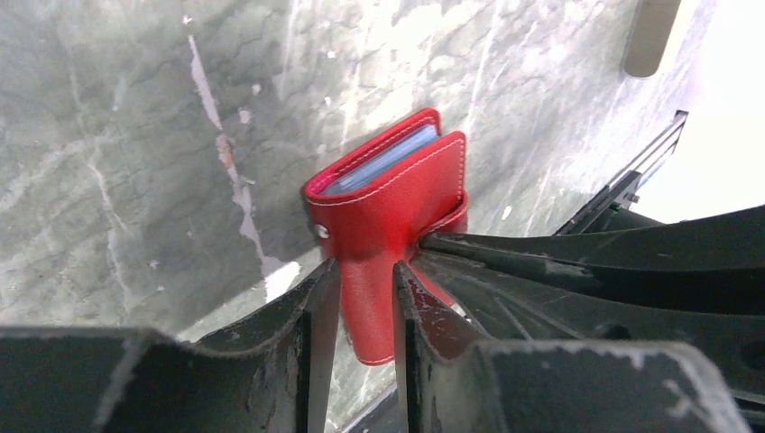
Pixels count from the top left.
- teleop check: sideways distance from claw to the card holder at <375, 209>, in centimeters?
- 0.4 cm to the right
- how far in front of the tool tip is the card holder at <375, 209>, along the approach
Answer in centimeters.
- 1.6 cm
